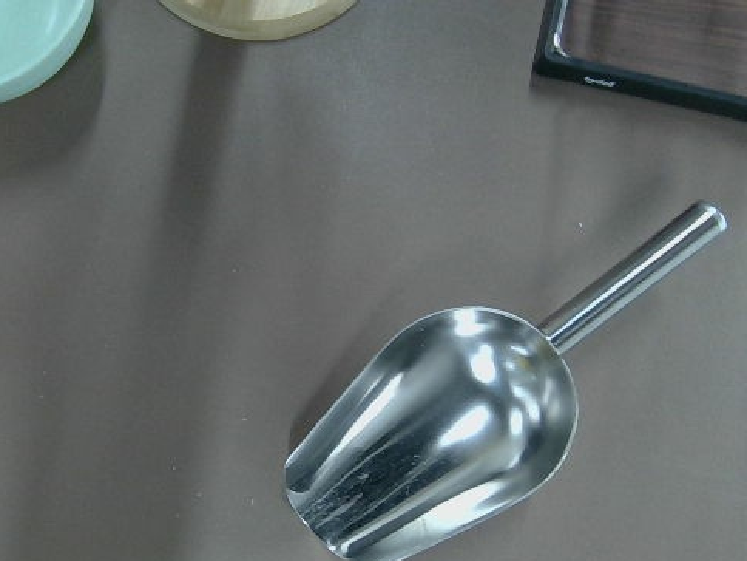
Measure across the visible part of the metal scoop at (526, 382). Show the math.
Actual size ≈ 7.7 cm
Endpoints: (454, 310), (573, 429)
Size in pixels = √((573 − 454)² + (429 − 310)²) = 168 px
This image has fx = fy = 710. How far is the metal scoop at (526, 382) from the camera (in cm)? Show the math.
Depth = focal length × actual size ÷ size in pixels = 710 × 7.7 ÷ 168 = 32.5 cm
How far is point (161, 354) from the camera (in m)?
0.37
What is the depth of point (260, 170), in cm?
37.1
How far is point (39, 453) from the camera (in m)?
0.37
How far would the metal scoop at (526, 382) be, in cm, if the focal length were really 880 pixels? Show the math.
Depth = focal length × actual size ÷ size in pixels = 880 × 7.7 ÷ 168 = 40.3 cm
